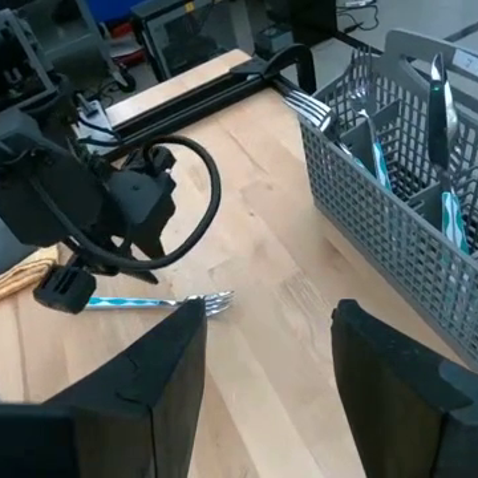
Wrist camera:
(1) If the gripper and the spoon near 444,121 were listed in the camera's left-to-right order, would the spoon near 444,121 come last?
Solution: Yes.
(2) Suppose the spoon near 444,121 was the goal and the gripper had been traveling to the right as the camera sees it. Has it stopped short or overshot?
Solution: Stopped short.
